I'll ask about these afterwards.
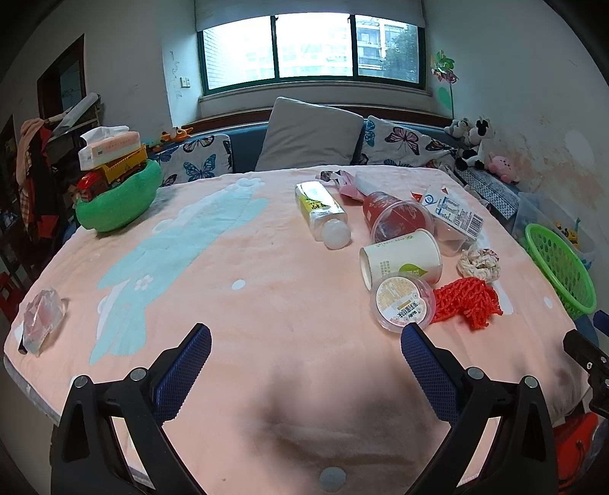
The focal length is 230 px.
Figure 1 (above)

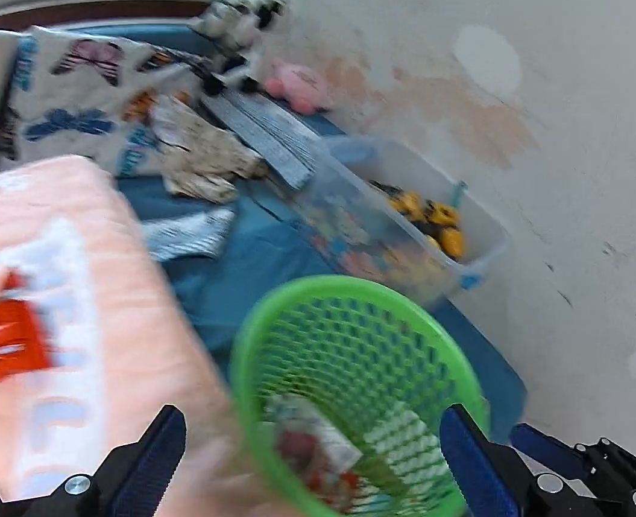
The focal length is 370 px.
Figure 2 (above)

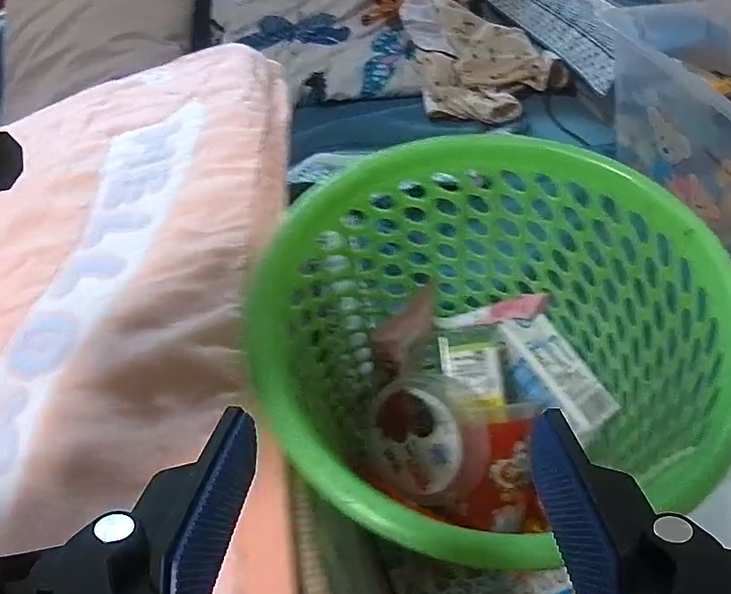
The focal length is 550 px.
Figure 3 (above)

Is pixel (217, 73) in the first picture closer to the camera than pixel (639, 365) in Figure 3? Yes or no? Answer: no
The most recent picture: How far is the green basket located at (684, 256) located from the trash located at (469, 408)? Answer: 6.5 inches
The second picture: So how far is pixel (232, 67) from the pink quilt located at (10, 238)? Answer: 39.0 inches
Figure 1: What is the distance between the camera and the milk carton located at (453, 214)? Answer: 11.6 inches
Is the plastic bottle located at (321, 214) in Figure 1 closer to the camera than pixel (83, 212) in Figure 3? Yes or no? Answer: yes
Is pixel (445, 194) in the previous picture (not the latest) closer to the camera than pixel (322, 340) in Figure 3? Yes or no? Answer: no
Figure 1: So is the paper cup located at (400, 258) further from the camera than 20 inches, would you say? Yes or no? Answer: no
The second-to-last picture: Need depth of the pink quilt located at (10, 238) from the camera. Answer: 11.4 inches
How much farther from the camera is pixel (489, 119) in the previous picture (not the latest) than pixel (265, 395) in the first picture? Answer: 23.5 inches
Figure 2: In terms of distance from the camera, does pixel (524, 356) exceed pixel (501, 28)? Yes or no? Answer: yes
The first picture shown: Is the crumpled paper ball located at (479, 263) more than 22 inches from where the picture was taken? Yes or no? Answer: no
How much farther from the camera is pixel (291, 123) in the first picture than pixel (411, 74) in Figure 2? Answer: 8.0 inches
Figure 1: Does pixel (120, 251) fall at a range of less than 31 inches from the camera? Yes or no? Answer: yes
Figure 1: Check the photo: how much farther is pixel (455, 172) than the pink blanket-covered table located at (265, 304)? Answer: 34.9 inches
